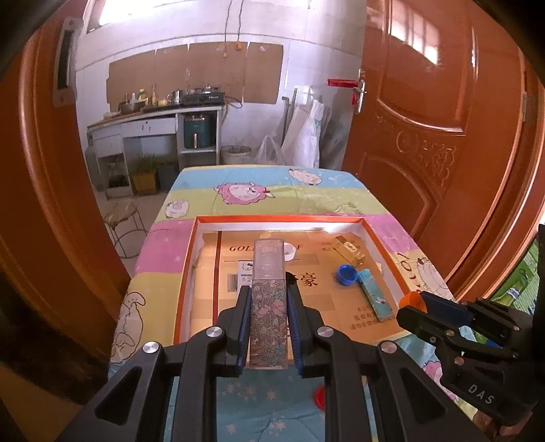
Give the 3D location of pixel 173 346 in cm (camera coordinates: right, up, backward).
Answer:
(-4.0, -4.6, -7.2)

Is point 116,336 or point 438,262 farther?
point 438,262

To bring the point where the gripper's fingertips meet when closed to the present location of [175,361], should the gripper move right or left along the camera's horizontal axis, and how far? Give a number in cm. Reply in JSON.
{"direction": "left", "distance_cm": 3.6}

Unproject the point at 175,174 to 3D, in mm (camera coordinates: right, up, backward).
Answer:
(-814, 544, -1610)

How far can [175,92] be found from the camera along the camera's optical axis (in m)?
1.439

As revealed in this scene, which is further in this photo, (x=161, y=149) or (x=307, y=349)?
(x=161, y=149)

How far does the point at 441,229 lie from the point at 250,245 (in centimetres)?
61.5

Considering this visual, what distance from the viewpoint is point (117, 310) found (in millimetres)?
205

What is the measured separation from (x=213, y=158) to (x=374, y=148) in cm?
128.1

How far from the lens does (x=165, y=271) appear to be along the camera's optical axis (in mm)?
266

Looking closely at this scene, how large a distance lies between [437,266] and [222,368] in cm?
74.2

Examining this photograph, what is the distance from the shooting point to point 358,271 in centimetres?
29.7

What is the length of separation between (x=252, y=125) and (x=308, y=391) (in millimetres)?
2073

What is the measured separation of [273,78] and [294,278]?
2.046 meters

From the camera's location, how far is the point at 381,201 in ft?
2.671

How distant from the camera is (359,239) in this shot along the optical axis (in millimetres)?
355

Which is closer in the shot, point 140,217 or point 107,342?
point 107,342

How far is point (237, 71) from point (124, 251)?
5.908ft

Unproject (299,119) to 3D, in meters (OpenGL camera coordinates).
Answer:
(0.212, 0.885, -1.370)

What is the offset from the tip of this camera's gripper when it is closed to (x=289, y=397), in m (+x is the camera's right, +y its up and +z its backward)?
(0.019, -0.125, -0.033)

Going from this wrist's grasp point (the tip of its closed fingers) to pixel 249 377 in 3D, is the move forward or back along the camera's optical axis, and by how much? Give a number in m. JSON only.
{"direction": "forward", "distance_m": 0.047}

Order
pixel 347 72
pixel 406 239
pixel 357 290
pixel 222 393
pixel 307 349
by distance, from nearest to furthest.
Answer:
pixel 307 349, pixel 222 393, pixel 357 290, pixel 406 239, pixel 347 72

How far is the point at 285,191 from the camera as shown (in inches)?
18.82

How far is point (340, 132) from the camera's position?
140.8cm

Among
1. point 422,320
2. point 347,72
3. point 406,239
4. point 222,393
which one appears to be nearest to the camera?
point 422,320

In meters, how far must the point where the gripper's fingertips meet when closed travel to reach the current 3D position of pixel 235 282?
0.145

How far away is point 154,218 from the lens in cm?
139.1
